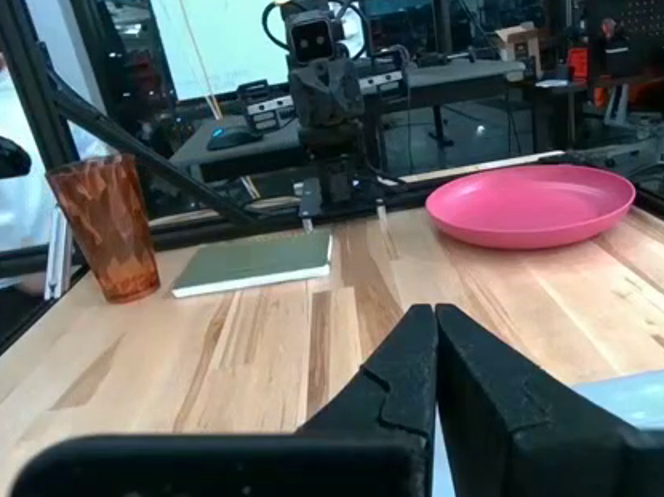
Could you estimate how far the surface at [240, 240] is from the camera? Roughly 0.765 meters.
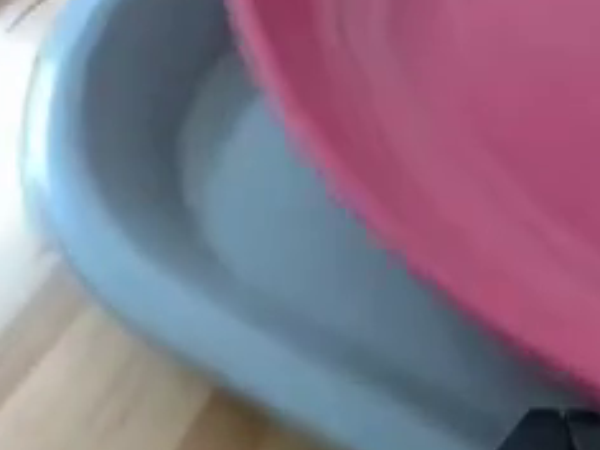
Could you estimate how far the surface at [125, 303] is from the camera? Roughly 0.127 meters.
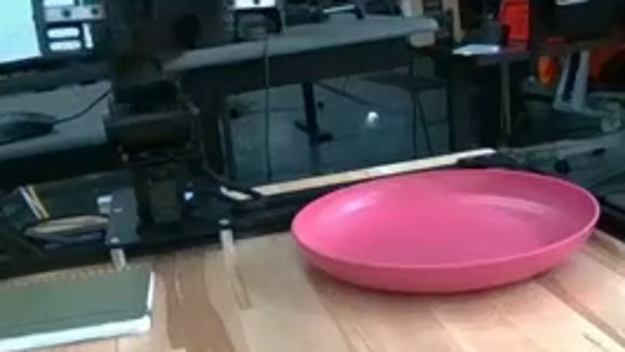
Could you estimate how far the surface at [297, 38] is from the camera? Roughly 1.243 meters.
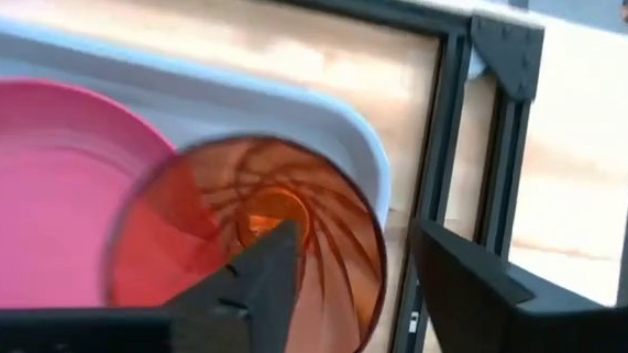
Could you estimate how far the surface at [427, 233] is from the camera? Roughly 0.092 meters.
